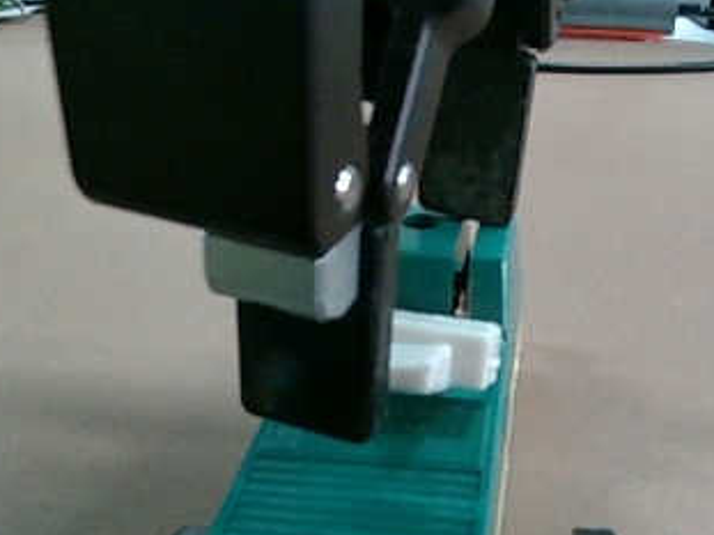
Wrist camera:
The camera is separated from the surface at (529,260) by 0.286 metres.
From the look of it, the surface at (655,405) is 0.209 metres from the camera.
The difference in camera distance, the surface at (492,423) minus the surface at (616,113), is -0.276 metres.
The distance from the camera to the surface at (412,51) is 0.118 metres.
